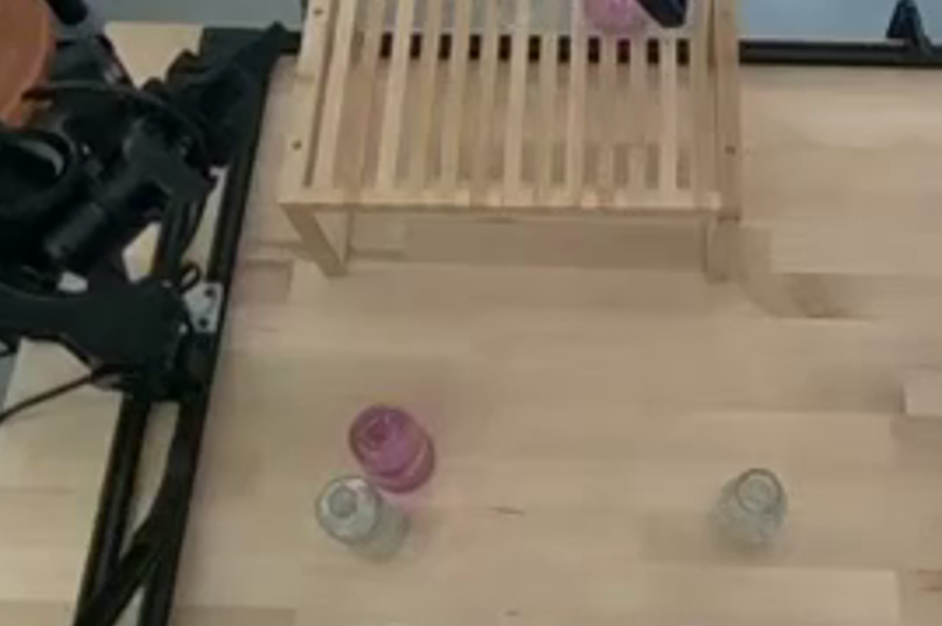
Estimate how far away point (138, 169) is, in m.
0.626
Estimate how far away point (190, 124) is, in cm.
67.8
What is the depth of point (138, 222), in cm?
71.1
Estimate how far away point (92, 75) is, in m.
0.667
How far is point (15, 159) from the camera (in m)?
0.664
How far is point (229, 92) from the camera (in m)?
0.696
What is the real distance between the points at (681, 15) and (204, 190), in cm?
36.3
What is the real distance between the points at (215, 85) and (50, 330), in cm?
34.6
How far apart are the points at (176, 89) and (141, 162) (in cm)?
6.9
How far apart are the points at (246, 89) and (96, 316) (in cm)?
32.6
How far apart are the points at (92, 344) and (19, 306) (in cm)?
6.7
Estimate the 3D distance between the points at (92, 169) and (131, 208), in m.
0.032
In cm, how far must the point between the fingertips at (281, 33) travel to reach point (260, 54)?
2.0
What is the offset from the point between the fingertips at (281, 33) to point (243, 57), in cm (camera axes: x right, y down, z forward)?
-2.0, 1.7, -1.1
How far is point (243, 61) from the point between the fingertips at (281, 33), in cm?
3.0
